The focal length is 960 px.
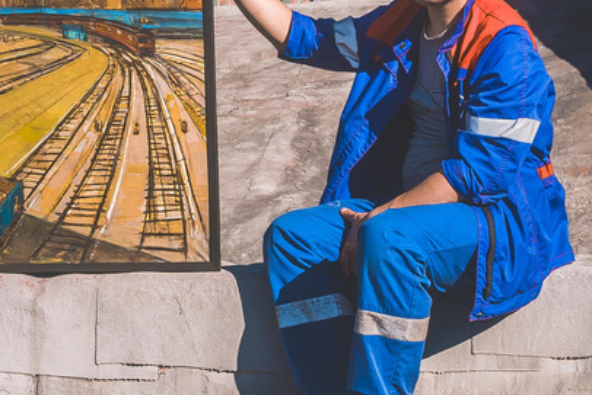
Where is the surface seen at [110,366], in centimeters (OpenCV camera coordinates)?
(-60, 54, 311)

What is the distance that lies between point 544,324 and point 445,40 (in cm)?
94

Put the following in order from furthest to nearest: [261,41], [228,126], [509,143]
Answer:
1. [261,41]
2. [228,126]
3. [509,143]

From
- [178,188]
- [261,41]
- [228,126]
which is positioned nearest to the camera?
[178,188]

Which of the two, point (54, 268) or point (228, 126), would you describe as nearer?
point (54, 268)

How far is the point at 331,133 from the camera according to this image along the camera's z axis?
288 inches

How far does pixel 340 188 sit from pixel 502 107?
0.66m

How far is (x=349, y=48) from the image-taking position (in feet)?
10.4

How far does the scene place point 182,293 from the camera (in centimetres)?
308

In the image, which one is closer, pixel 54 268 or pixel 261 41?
pixel 54 268

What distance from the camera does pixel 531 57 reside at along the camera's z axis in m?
2.72

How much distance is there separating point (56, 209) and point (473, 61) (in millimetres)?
1439

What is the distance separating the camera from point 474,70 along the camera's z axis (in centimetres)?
273

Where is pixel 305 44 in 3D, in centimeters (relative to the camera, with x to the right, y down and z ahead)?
(3, -51, 321)

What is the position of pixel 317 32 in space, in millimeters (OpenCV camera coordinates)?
(71, -551, 3208)

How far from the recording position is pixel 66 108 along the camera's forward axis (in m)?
3.21

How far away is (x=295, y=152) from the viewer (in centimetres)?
704

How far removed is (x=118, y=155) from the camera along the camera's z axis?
3.19 meters

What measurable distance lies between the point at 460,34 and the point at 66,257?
1.45 metres

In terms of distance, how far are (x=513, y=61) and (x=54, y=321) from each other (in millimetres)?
1633

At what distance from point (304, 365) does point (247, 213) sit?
3.28 meters

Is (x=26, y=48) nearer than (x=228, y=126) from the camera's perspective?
Yes

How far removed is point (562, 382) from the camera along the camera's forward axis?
308 centimetres
